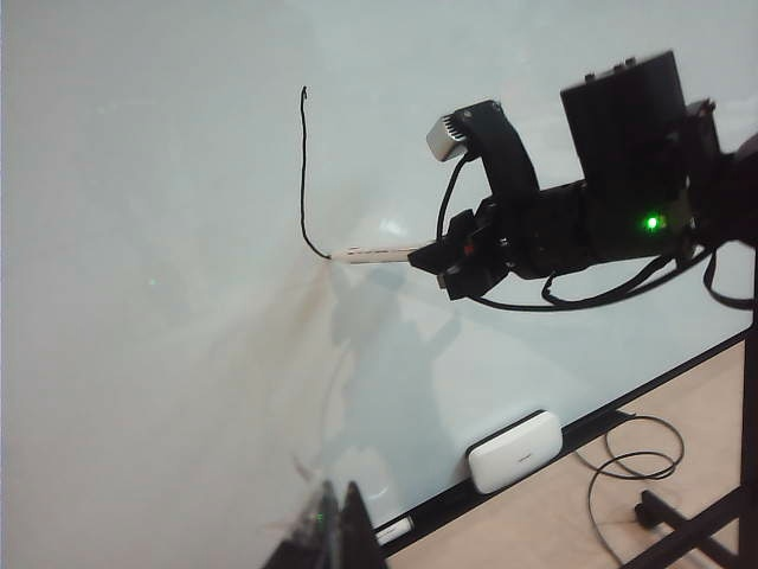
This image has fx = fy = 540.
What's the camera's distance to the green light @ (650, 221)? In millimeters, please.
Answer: The depth of the green light @ (650, 221) is 295 mm.
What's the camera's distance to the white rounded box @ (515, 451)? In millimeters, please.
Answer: The depth of the white rounded box @ (515, 451) is 659 mm.
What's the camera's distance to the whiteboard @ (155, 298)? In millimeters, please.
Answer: The depth of the whiteboard @ (155, 298) is 469 mm.
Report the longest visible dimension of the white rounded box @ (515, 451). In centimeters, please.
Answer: The overall length of the white rounded box @ (515, 451) works out to 13.3 cm.
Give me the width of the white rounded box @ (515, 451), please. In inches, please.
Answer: For the white rounded box @ (515, 451), the width is 2.6 in.
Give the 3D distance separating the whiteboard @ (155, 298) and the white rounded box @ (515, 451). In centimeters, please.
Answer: The whiteboard @ (155, 298) and the white rounded box @ (515, 451) sit about 44.8 cm from each other.
